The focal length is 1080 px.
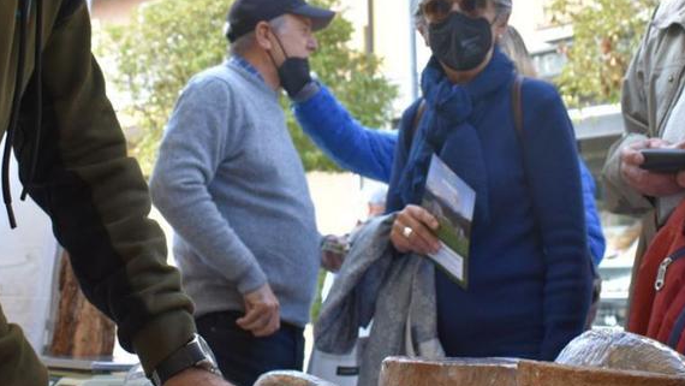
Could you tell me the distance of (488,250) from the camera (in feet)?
8.51

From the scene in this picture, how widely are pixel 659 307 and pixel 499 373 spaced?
699mm

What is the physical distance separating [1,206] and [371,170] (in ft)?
4.50

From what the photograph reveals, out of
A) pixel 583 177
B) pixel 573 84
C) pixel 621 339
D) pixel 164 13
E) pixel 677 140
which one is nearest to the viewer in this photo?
pixel 621 339

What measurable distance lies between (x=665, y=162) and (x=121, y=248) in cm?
110

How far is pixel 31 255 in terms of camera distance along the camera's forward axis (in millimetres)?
3677

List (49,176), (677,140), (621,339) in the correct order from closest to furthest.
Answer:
(621,339), (49,176), (677,140)

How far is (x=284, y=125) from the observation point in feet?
11.8

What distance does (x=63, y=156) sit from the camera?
5.53 feet

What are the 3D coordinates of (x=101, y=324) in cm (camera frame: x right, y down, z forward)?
(-70, 38, 313)

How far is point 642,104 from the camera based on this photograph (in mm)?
2803

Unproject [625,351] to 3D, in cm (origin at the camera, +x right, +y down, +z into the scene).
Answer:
(34, 19, 133)

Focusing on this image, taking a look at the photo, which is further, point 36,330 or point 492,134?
point 36,330

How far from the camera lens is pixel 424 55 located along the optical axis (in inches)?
575

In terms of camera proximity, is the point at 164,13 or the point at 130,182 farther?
the point at 164,13

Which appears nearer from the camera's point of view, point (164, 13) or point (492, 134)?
point (492, 134)

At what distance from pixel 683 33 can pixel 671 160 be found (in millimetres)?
598

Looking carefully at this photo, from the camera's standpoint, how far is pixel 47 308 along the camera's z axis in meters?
3.56

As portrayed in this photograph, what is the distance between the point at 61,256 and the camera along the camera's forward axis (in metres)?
3.50

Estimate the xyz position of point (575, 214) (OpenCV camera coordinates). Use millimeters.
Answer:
(534, 48, 2550)

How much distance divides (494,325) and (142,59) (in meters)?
12.3

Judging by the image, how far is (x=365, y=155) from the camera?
13.4 feet

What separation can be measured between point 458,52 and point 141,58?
11921mm
